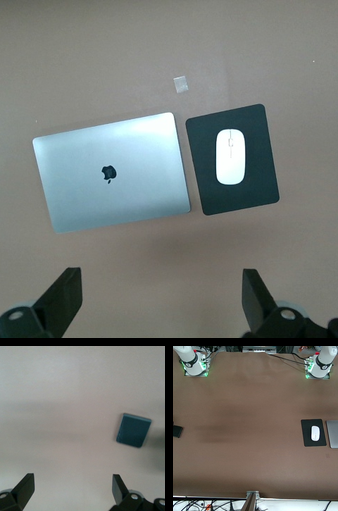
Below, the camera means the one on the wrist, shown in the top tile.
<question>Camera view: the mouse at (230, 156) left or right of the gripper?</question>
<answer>Right.</answer>
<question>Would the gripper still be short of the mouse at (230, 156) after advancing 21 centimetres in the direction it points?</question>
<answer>Yes.</answer>
